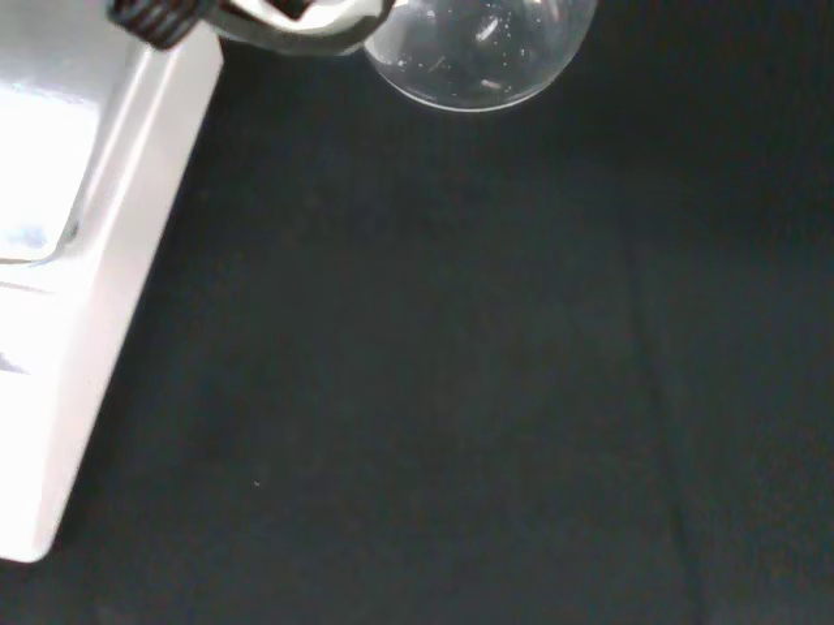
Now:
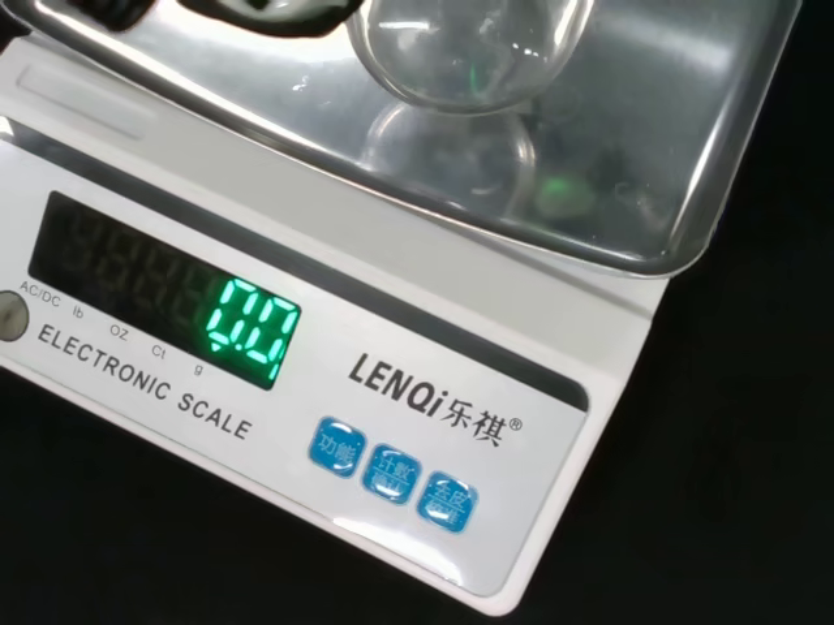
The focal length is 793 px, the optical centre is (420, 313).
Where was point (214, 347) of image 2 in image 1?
out of view
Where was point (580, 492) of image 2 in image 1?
[101, 454]
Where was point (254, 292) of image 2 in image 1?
out of view
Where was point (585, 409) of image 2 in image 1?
[40, 376]
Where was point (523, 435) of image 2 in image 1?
out of view
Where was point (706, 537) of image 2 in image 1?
[204, 461]
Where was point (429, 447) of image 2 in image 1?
out of view
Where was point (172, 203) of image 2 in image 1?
out of view
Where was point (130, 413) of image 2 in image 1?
out of view
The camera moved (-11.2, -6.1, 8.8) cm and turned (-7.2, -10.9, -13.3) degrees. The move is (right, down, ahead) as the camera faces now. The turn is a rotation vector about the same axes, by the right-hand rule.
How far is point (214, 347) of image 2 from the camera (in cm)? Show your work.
Same point in image 1: out of view, so can't triangulate
Depth ≈ 21.7 cm
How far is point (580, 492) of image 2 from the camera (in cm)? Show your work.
Same point in image 1: (101, 454)
Lens distortion: small
Corrected for the turn = (101, 454) rotated by (7.2, 10.9, 13.3) degrees = (256, 293)
Shift in x = 256 - 580 = -324 px
Pixels from centre = 256 - 420 = -164 px
Depth = (focal length × move right - pixels from centre × move ahead) / shift = (793 × (-11.2) - (-164) × 8.8) / (-324) = (-8881.6 - (-1443.2)) / (-324) = -7438.4 / (-324) = 23.0 cm
